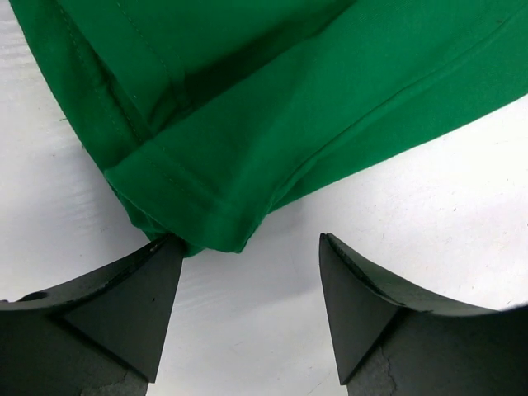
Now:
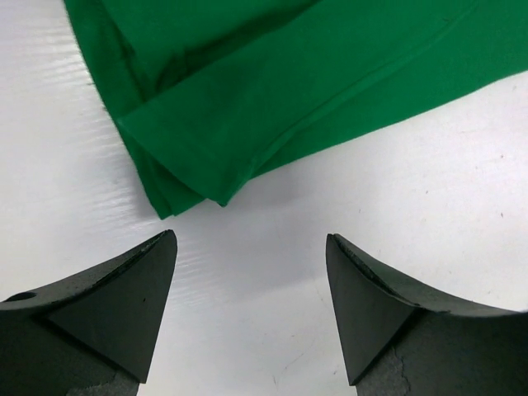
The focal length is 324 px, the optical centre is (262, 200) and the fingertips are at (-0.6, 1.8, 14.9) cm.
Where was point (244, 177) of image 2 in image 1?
[261, 219]
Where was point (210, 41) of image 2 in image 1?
[218, 60]
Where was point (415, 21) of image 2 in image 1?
[464, 23]
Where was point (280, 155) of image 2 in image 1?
[299, 186]
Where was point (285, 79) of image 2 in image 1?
[311, 102]
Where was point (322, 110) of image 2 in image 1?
[350, 134]
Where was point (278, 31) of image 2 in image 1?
[305, 45]
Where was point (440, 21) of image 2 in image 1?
[492, 23]
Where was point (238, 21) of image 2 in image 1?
[253, 33]
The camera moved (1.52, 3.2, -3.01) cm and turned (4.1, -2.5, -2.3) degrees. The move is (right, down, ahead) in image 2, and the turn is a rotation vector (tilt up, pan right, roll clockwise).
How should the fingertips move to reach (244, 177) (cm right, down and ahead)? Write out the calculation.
Match in image 1: (261, 219)
Lens distortion: small
Without the rotation = (261, 219) rotated by (-4.1, 2.5, 2.3) degrees = (274, 243)
Parallax in y = 243 − 177 = 66 px
Pixels from centre = 243 − 200 = 43 px
Depth = (focal length × move down − pixels from centre × move ahead) / parallax = (324 × 3.2 − 43 × (-3.01)) / 66 = (1036.8 − (-129.43)) / 66 = 1166.23 / 66 = 17.7 cm
Right of the camera = (x − centre x) × depth / focal length = (244 − 262) × 17.7 / 324 = -1.0 cm
Down from the camera = (y − centre y) × depth / focal length = (177 − 200) × 17.7 / 324 = -1.3 cm
From the fingertips = (right, down, depth) − fingertips = (-1.0, -1.3, 17.7) − (-0.6, 1.8, 14.9) = (-0.4, -3.1, 2.8) cm
Between the fingers? no
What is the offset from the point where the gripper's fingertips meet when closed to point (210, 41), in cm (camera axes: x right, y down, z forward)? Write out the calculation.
Match in image 1: (218, 60)
Lens distortion: small
Without the rotation = (218, 60) rotated by (-4.1, 2.5, 2.3) degrees = (238, 86)
Parallax in y = 86 − 41 = 45 px
Pixels from centre = 86 − 200 = -114 px
Depth = (focal length × move down − pixels from centre × move ahead) / parallax = (324 × 3.2 − (-114) × (-3.01)) / 45 = (1036.8 − 343.14) / 45 = 693.66 / 45 = 15.4 cm
Right of the camera = (x − centre x) × depth / focal length = (210 − 262) × 15.4 / 324 = -2.5 cm
Down from the camera = (y − centre y) × depth / focal length = (41 − 200) × 15.4 / 324 = -7.6 cm
From the fingertips = (right, down, depth) − fingertips = (-2.5, -7.6, 15.4) − (-0.6, 1.8, 14.9) = (-1.9, -9.4, 0.5) cm
Between the fingers? no
